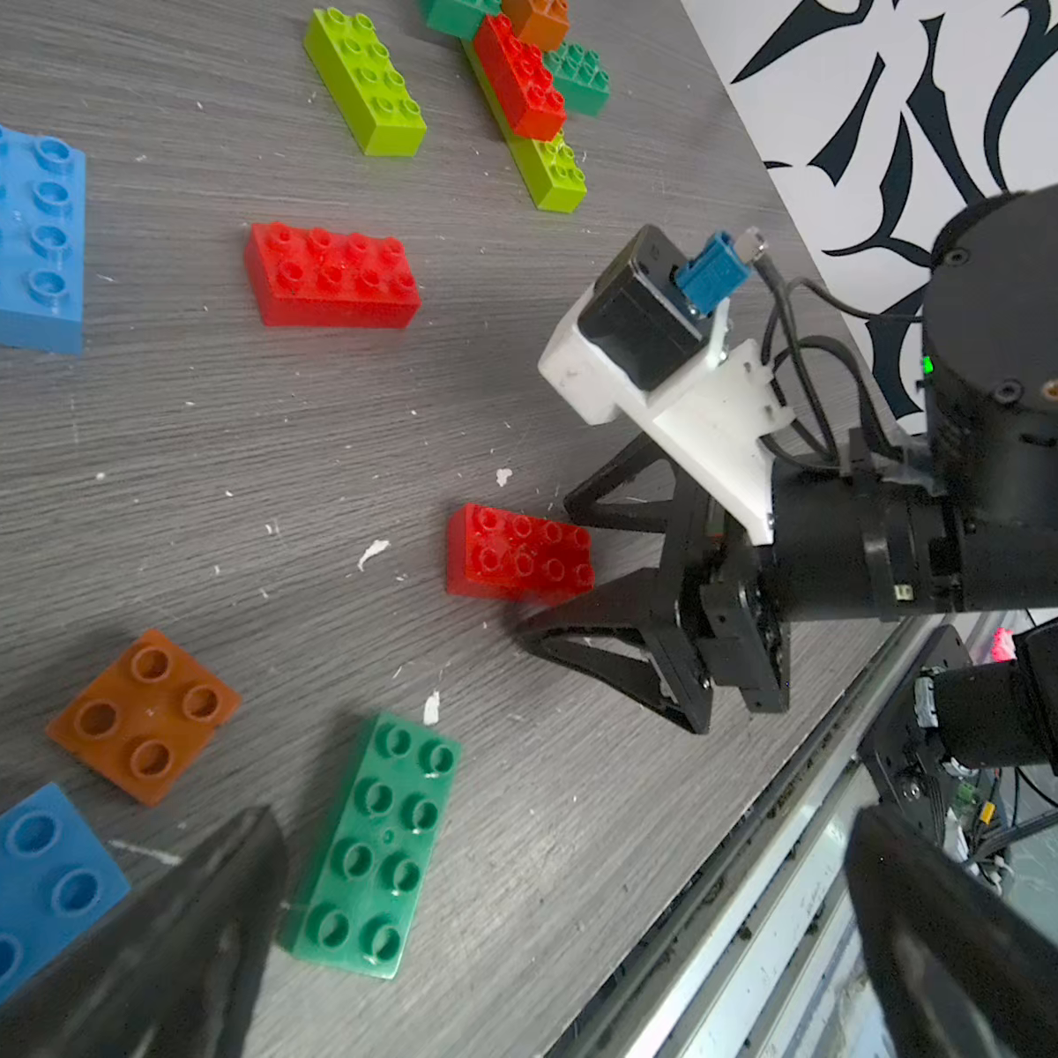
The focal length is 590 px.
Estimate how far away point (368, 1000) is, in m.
0.179
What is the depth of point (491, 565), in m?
0.238
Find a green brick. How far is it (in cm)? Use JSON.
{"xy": [353, 905], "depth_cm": 16.8}
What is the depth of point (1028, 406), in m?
0.121
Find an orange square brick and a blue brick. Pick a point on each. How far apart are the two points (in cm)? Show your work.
Orange square brick: at (142, 721), depth ≈ 15.5 cm
Blue brick: at (12, 233), depth ≈ 17.8 cm
Difference in the image plane ≈ 14.1 cm
Depth difference = 17.8 - 15.5 = 2.3 cm
Distance = √(difference in the image plane² + depth difference²) = √(14.1² + 2.3²) = 14.3 cm
